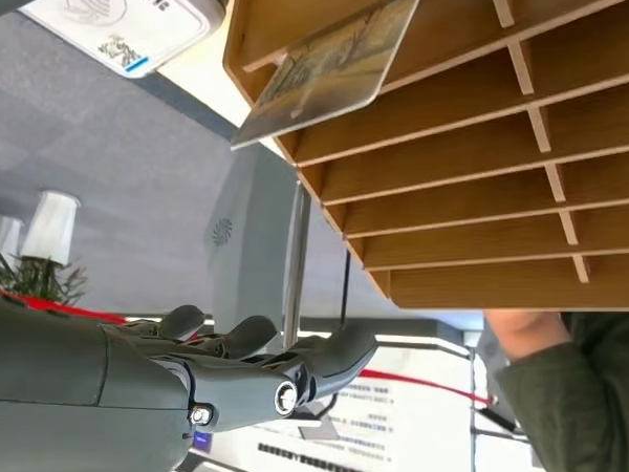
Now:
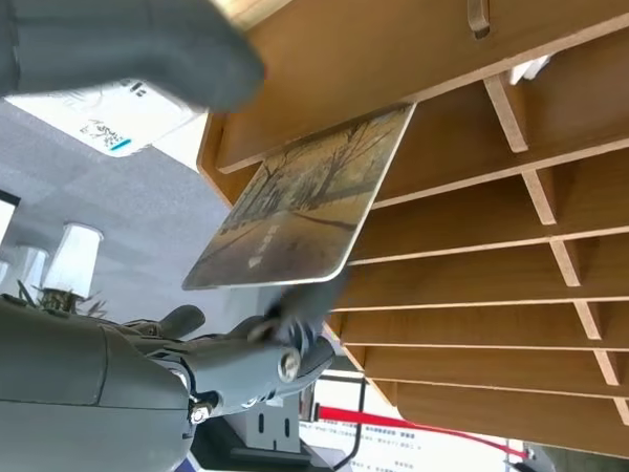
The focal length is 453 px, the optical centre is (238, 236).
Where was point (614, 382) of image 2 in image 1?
[574, 241]
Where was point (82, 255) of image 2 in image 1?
[59, 223]
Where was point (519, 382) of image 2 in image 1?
[497, 253]
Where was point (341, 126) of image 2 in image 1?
[357, 14]
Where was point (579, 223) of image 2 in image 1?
[553, 90]
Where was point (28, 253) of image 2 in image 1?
[3, 222]
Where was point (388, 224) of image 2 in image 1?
[390, 113]
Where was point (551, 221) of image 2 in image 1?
[530, 91]
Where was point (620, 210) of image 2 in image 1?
[584, 75]
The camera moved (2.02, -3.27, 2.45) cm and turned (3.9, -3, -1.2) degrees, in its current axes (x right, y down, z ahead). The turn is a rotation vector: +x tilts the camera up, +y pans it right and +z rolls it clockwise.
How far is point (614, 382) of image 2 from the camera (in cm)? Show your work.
Match in image 1: (574, 241)
Lens distortion: small
Corrected for the turn = (574, 241) rotated by (-3.9, 3, 1.2) degrees = (613, 280)
Shift in y = 280 - 382 = -102 px
Pixels from centre = 280 - 236 = 44 px
Depth = (focal length * move down - pixels from centre * move ahead) / shift = (453 * (-3.27) - 44 * 2.45) / (-102) = (-1481.31 - 107.8) / (-102) = -1589.11 / (-102) = 15.6 cm
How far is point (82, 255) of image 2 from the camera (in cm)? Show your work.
Match in image 1: (59, 223)
Lens distortion: small
Corrected for the turn = (59, 223) rotated by (-3.9, 3, 1.2) degrees = (86, 250)
Shift in y = 250 - 255 = -5 px, too small to triangulate
Depth ≈ 281.0 cm
